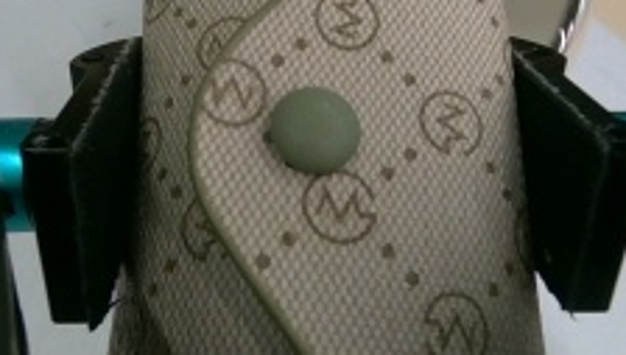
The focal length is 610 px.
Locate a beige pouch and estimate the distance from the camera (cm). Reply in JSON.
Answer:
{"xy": [328, 241], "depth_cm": 7.5}

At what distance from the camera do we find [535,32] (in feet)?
0.543

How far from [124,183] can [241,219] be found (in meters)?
0.024

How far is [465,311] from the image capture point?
79 mm

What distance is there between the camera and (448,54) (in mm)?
86

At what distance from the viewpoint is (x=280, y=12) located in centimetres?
8.0

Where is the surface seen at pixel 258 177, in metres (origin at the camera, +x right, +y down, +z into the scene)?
(-0.007, 0.000, 0.075)

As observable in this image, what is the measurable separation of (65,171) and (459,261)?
5.0 cm

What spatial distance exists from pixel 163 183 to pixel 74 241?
15mm

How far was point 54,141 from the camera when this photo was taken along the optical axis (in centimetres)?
7.2

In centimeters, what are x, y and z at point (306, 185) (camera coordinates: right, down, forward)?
(-0.1, 0.1, 7.6)

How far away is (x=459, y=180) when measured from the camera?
3.23 inches

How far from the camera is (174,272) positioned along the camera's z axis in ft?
0.259

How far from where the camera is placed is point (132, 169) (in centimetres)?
9.0

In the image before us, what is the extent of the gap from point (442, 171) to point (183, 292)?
1.45 inches
